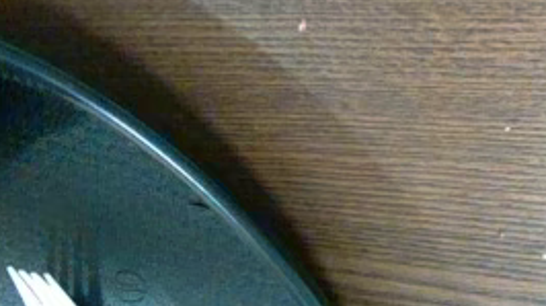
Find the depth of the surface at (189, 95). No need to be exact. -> About 21 centimetres.
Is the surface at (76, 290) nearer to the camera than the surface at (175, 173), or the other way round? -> The surface at (175, 173).
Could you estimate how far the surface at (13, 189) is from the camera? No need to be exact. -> About 24 centimetres.
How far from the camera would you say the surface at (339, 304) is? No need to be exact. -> About 22 centimetres.
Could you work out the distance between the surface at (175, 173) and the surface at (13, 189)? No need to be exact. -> About 8 centimetres.
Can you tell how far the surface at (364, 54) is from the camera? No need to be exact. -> About 18 centimetres.
